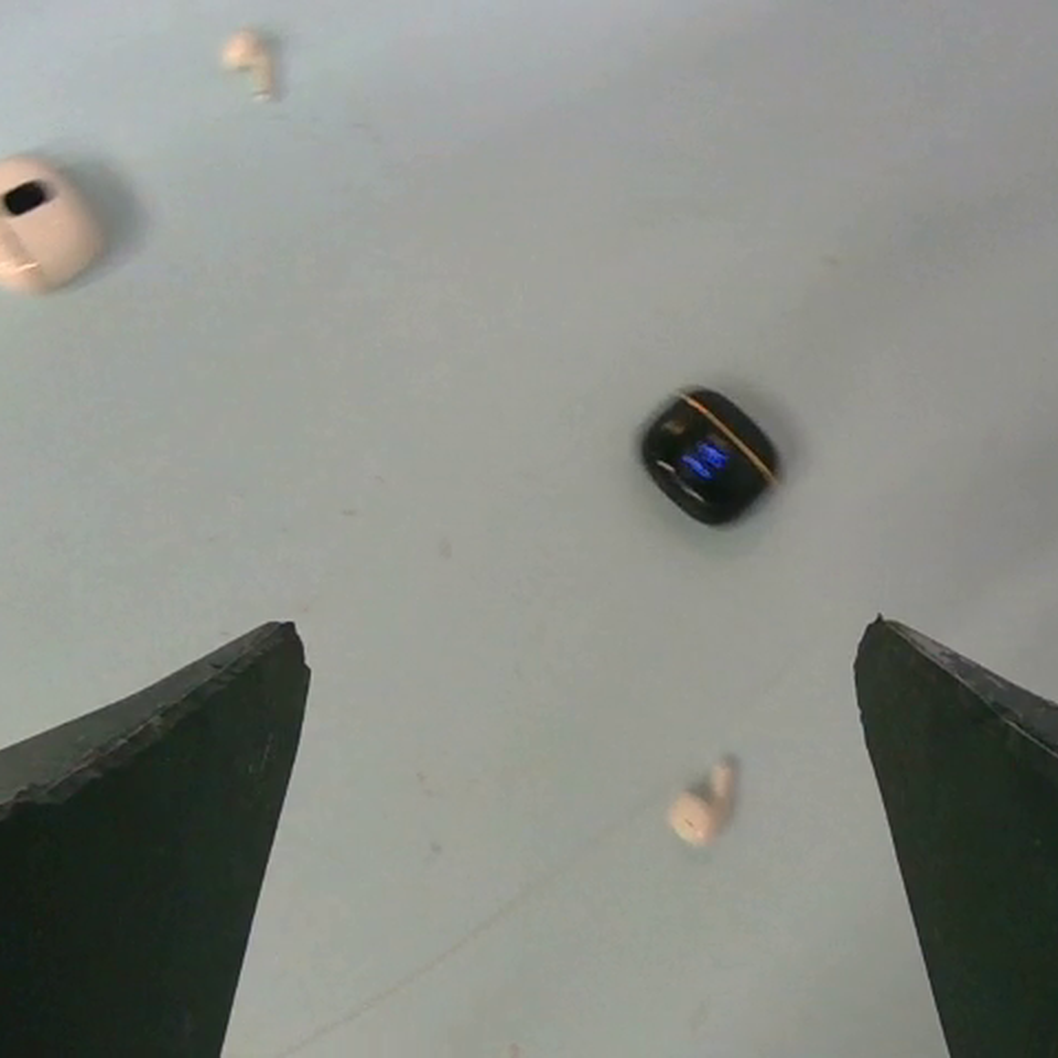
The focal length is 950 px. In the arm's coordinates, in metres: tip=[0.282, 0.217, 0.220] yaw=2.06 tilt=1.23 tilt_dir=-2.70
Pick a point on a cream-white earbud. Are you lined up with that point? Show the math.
Cream-white earbud: at (702, 810)
Spot straight below the gripper: (508, 771)
Error right in the image ≈ 0.069 m
Error up in the image ≈ -0.014 m
Image right, in the arm's axes = (cos(yaw), sin(yaw)) = (cos(2.06), sin(2.06)) = (-0.470, 0.883)
Image up, in the arm's axes = (-sin(yaw), cos(yaw)) = (-0.883, -0.470)
Move = error right · image right + error up · image up = 0.069 · (-0.470, 0.883) + (-0.014) · (-0.883, -0.470) = (-0.020, 0.068) m
New position = tip + move = (0.282, 0.217) + (-0.020, 0.068) = (0.262, 0.285) m
Distance to move = √((-0.020)² + 0.068²) = 0.071 m
Lined up (within 0.02 m)? 0.071 ≥ 0.02, so no
